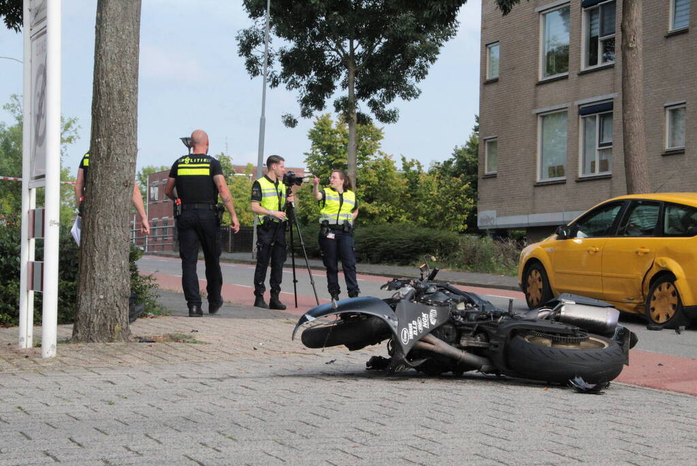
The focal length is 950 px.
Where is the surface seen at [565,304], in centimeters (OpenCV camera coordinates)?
(157, 52, 686)

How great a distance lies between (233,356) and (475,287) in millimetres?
13193

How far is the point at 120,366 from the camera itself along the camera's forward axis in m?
7.11

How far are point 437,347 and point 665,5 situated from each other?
2100cm

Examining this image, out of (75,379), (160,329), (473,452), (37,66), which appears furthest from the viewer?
(160,329)

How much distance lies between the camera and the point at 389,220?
5950cm

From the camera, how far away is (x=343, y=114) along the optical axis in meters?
36.1

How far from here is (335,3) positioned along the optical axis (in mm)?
34469

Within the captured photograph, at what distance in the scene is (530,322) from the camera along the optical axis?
662 cm

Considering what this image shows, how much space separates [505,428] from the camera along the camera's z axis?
5082 mm

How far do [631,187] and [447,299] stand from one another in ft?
39.4

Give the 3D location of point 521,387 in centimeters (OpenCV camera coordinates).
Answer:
(121, 107, 661)

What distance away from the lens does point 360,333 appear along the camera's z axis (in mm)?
6641

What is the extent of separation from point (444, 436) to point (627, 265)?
748 centimetres

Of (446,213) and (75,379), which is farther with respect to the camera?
(446,213)

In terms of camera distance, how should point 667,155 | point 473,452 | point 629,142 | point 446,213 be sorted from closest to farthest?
point 473,452
point 629,142
point 667,155
point 446,213

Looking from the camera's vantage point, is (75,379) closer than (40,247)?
Yes

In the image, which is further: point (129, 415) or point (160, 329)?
point (160, 329)

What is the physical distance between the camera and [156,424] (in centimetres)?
497

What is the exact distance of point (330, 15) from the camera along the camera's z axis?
3375 cm

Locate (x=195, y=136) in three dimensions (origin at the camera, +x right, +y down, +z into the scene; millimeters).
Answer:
(-1715, -1079, 10656)

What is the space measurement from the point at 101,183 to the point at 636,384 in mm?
4646

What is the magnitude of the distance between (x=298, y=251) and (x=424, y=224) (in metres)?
20.1
